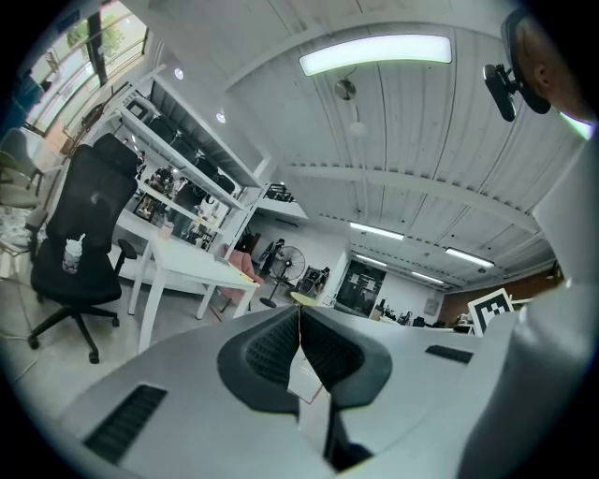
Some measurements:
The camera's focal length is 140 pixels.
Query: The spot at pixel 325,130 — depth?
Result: It's 190 cm away.
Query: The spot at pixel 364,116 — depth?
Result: It's 143 cm away.
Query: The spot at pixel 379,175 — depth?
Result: It's 210 cm away.
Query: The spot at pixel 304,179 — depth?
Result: It's 340 cm away.
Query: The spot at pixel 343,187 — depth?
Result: It's 304 cm away.
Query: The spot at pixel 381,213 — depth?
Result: It's 319 cm away.
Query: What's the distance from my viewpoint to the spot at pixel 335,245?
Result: Somewhere near 558 cm.
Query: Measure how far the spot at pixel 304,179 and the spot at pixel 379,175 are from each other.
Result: I'd say 183 cm.
